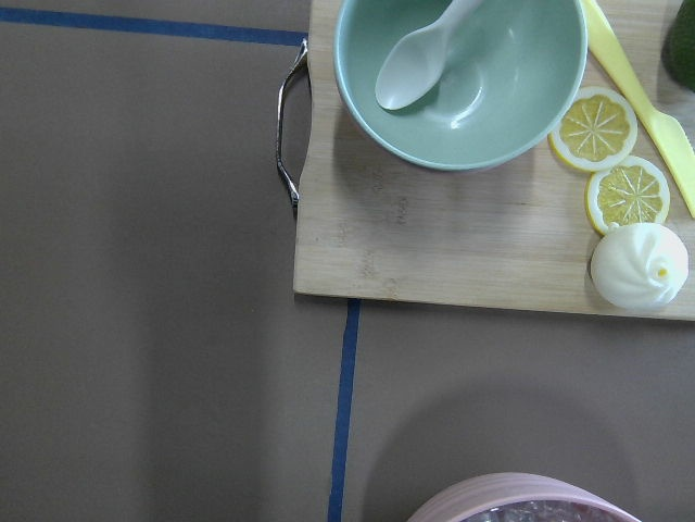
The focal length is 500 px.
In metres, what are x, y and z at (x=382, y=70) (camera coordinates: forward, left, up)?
(0.312, -0.021, 0.117)

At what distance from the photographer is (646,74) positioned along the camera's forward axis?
0.345 metres

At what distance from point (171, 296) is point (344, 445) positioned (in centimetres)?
16.4

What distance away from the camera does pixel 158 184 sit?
355 mm

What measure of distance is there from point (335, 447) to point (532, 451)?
142mm

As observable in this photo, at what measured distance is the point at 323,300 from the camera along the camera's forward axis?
357 mm

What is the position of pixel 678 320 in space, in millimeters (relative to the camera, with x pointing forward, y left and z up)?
(352, -232, -43)

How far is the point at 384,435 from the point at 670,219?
25.1cm

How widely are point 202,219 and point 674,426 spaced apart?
1.215 ft

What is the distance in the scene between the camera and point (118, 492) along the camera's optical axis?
14.28 inches

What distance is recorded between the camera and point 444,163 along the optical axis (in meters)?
0.273

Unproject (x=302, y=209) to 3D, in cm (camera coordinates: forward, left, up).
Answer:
(34.6, 3.2, 3.4)

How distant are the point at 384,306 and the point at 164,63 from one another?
0.231 meters

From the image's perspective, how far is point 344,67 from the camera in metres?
0.280

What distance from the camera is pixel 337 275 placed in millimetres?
348

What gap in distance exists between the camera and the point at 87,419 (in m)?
0.361

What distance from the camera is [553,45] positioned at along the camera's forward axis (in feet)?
0.949

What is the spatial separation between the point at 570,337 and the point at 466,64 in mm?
202
